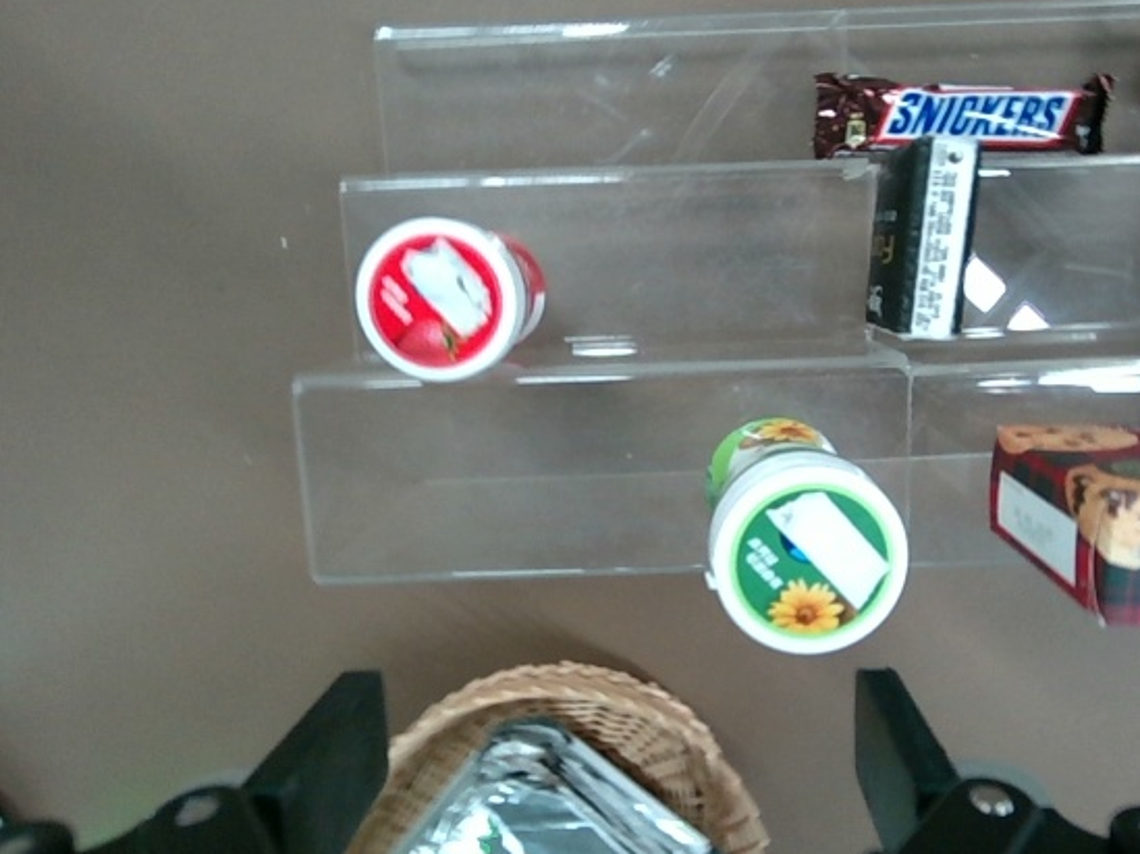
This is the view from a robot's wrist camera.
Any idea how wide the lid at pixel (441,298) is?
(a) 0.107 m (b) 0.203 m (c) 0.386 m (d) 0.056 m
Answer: (d) 0.056 m
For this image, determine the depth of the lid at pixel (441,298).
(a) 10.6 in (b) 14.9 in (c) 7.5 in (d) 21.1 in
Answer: (a) 10.6 in
